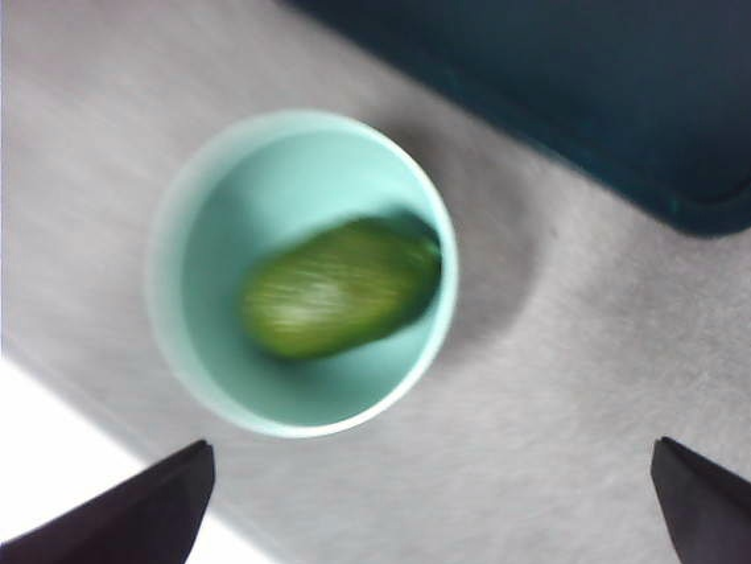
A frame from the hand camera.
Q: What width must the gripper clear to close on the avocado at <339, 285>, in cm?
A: I'd put it at 4.7cm.
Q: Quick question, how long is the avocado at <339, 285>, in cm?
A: 8.3cm or so.
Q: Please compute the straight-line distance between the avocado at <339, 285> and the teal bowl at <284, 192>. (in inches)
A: 2.3in or so.
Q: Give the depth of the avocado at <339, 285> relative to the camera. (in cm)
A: The avocado at <339, 285> sits about 22.9cm away.
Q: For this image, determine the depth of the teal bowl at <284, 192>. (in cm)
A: 25.8cm from the camera.
